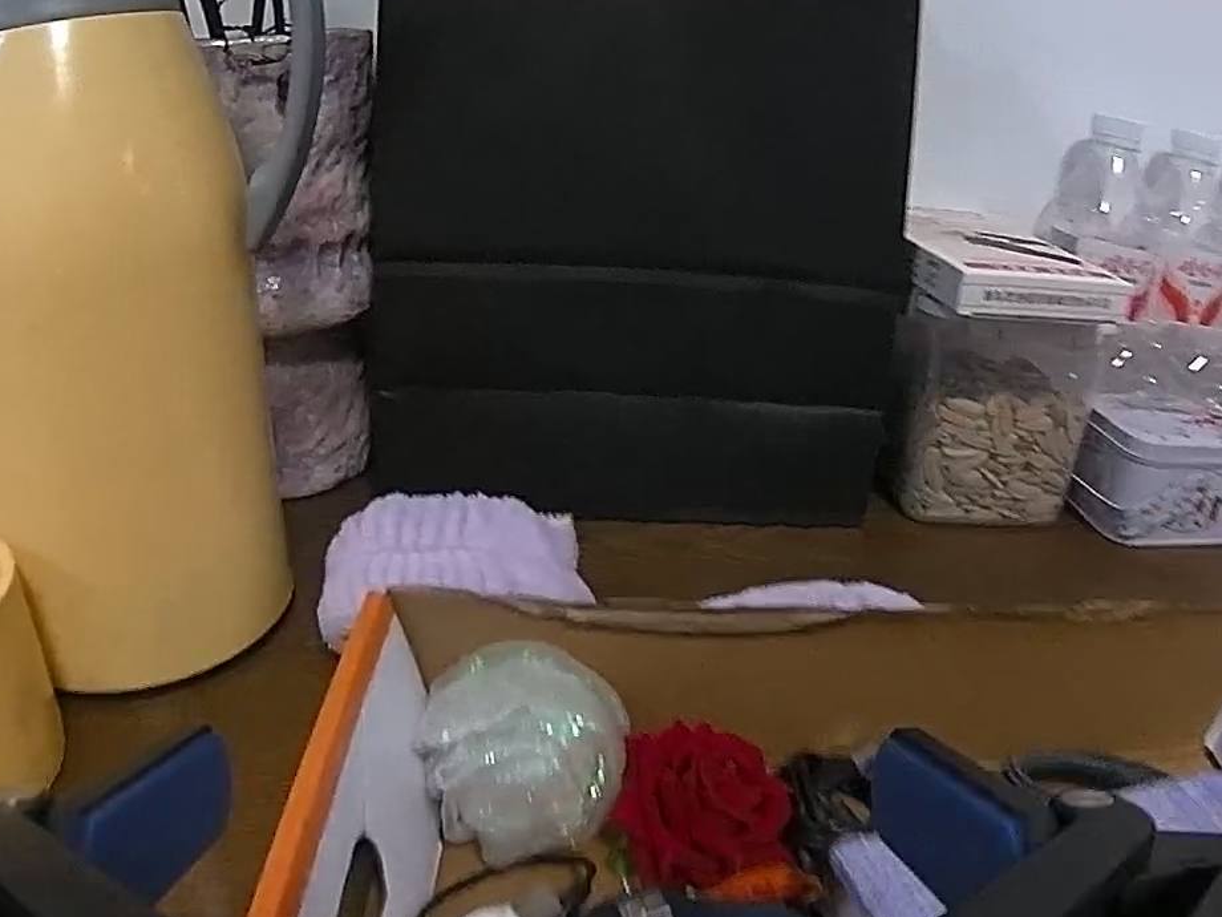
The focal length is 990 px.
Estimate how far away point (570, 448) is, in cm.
48.9
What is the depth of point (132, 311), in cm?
30.8
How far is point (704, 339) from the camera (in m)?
0.46
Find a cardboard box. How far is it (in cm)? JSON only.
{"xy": [1168, 685], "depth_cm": 30.4}
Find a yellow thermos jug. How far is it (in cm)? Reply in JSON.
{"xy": [90, 223], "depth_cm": 29.0}
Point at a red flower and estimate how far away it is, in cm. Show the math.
Position in the image: (703, 811)
Endpoints: (616, 802), (791, 811)
Size in pixels = sqrt((791 - 616)**2 + (811 - 802)**2) = 175 px
Real size ~ 5.2 cm
Distance from the camera = focal length * real size / size in pixels = 990 * 5.2 / 175 = 29.4 cm
